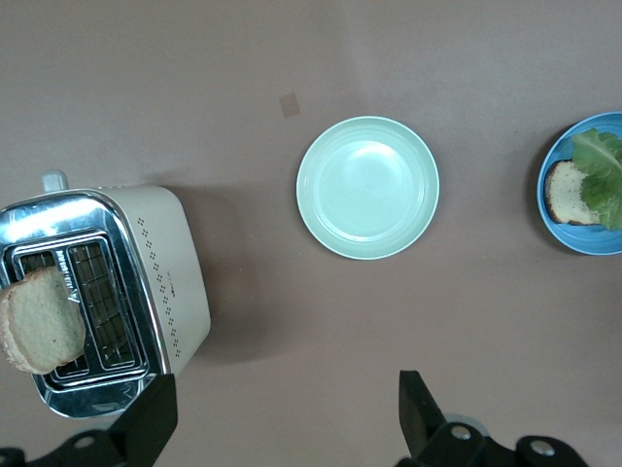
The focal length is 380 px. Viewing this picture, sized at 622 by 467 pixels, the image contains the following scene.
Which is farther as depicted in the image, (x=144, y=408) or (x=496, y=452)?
(x=144, y=408)

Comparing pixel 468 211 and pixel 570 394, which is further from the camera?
pixel 570 394

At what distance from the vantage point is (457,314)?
0.576 meters

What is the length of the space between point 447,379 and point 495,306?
138mm

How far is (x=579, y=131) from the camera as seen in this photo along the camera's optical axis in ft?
1.725

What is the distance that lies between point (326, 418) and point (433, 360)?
7.78 inches

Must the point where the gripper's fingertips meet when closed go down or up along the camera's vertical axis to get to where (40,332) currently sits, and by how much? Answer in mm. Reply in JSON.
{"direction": "down", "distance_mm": 33}

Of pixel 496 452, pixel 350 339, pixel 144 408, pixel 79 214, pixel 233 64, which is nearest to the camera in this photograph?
pixel 496 452

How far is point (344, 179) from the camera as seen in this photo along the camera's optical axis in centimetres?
53.9

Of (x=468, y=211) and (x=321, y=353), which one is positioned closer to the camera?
(x=468, y=211)

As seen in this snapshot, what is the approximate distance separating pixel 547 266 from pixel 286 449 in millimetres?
506

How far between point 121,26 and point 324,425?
2.190 feet

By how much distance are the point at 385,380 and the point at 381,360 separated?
0.117 ft

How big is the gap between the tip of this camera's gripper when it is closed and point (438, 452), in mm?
81

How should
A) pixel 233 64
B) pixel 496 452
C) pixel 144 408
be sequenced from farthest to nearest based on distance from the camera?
pixel 233 64
pixel 144 408
pixel 496 452

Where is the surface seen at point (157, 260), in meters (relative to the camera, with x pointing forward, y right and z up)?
(0.425, -0.177, -0.026)

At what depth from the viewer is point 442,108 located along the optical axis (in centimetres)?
52.8

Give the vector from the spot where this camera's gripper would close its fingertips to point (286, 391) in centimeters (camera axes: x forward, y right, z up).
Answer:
(43.7, -3.4, -18.4)

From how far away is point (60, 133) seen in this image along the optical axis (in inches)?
21.30

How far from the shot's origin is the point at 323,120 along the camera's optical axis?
0.533 metres

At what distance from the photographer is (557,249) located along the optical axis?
558mm

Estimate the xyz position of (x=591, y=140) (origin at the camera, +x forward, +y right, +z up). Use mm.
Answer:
(503, 374, 131)

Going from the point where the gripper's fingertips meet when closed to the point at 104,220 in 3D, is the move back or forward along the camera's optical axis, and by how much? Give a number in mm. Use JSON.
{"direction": "forward", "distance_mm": 212}

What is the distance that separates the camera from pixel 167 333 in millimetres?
416

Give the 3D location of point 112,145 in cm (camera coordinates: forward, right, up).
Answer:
(54.3, -29.3, 13.4)

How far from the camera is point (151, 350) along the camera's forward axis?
0.402 metres

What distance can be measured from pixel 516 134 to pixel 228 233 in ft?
1.442
